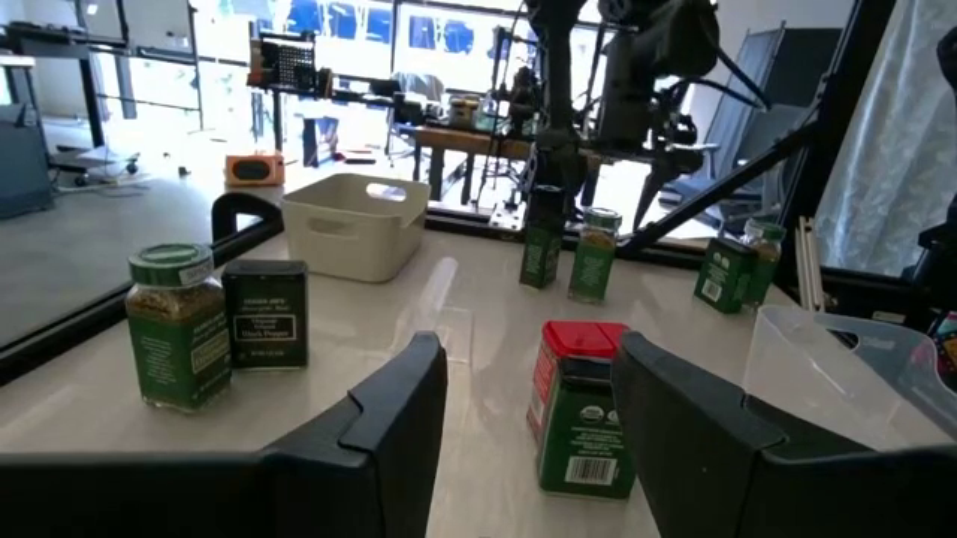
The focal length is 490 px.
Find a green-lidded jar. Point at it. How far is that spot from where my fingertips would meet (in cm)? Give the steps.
Where the fingertips would meet: pixel (528, 359), depth: about 11.0 cm
Green-lidded jar: pixel (174, 298), depth: about 33.2 cm
Ahead = object depth - fingertip depth = 33.2 - 11.0 = 22.2 cm
Right of the fingertips: about -22.4 cm
Down from the fingertips: about -0.3 cm
Total distance = sqrt(ahead^2 + right^2 + down^2) = sqrt(22.2^2 + (-22.4)^2 + (-0.3)^2) = 31.5 cm
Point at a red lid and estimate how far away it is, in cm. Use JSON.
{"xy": [586, 338], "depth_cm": 32.4}
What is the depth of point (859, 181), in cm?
240.9
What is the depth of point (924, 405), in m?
0.438
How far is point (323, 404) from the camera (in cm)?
40.1
